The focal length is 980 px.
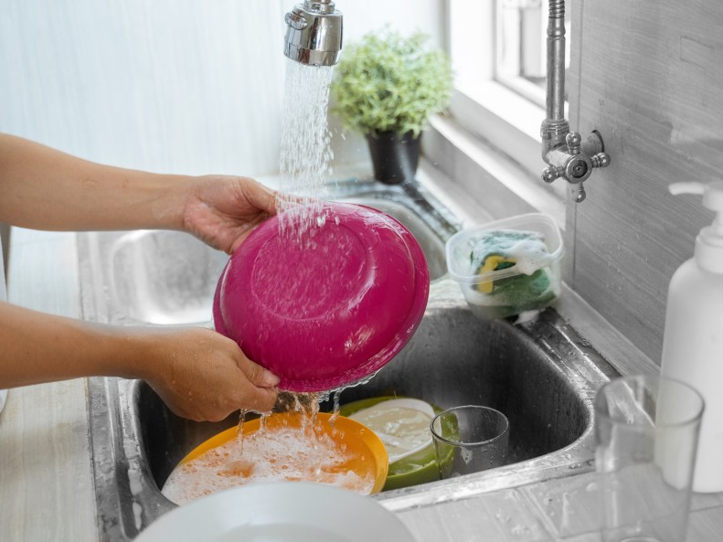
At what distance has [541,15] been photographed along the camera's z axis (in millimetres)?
1717

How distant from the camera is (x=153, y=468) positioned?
47.9 inches

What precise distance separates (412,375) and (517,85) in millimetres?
654

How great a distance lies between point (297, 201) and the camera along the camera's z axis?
118cm

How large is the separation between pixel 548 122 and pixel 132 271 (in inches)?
32.3

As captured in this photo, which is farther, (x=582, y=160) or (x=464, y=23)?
(x=464, y=23)

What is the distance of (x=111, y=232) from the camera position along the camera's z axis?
1.67 metres

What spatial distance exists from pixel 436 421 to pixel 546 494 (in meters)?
0.20

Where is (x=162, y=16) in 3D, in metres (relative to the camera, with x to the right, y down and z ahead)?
(-0.35, -0.45, 1.74)

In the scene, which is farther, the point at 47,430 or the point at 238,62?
the point at 238,62

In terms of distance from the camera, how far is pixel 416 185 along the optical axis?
176 centimetres

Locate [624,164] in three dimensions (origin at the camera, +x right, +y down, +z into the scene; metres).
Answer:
(0.29, -0.12, 1.09)

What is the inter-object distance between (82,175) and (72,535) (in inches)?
23.5

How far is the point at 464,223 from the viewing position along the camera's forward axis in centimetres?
157

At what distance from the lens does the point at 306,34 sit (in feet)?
3.13

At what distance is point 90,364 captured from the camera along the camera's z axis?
0.96 metres

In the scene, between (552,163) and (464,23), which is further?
(464,23)

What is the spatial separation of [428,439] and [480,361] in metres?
0.15

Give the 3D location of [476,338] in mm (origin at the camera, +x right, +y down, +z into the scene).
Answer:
(155, 91, 1317)

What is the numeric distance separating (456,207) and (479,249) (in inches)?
16.7

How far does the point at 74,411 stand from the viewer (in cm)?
111
